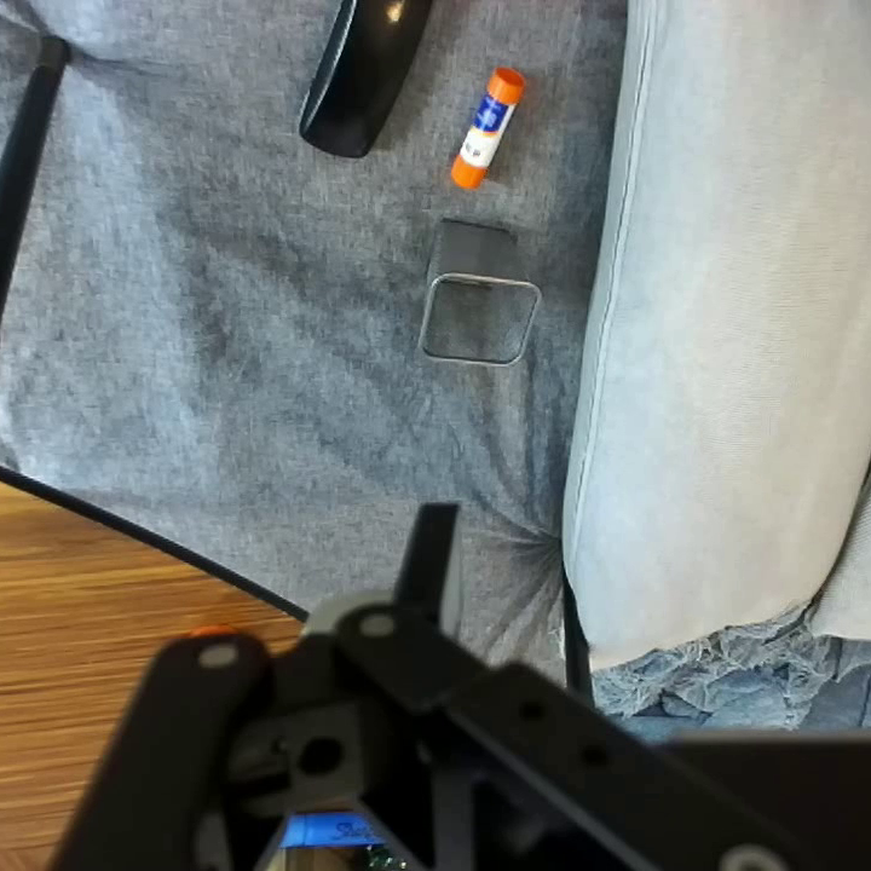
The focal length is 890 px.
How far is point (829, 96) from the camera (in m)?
0.625
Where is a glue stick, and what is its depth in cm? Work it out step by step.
Pixel: (499, 101)
Edges: (461, 187), (513, 69)
Size in pixels = √((513 − 461)² + (187 − 69)²) = 129 px
True size ≈ 11.0 cm
Distance = focal length × true size ÷ size in pixels = 890 × 11.0 ÷ 129 = 75.9 cm
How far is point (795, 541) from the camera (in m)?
0.895
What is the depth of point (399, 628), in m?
0.115
